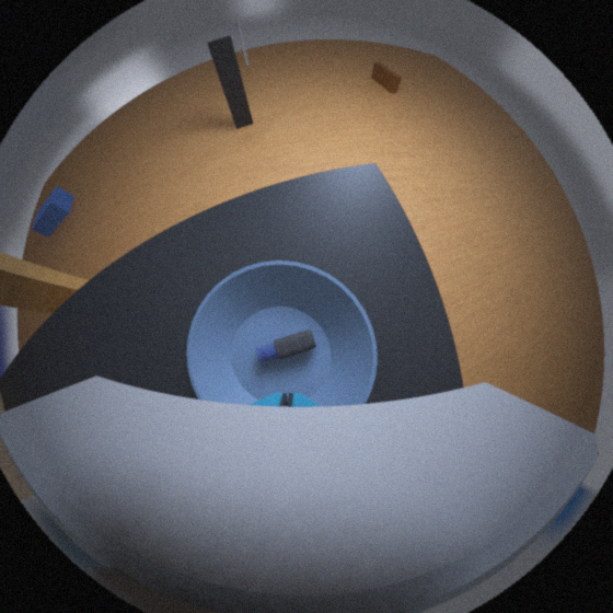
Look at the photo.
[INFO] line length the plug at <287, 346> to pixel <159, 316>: 13.4 centimetres
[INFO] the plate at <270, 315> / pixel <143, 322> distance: 13.9 centimetres
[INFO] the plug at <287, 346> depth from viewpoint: 15.8 centimetres
